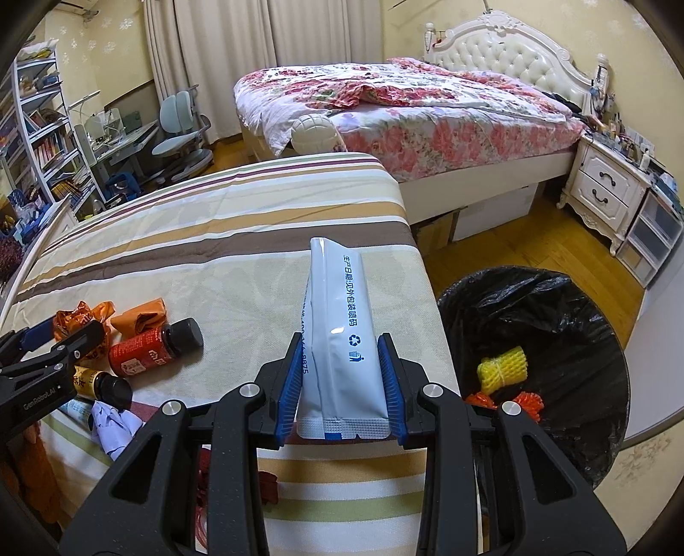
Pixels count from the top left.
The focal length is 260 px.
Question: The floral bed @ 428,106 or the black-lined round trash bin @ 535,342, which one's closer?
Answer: black-lined round trash bin

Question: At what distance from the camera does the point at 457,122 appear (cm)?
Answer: 60.6

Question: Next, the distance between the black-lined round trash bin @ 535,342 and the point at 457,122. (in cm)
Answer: 63.5

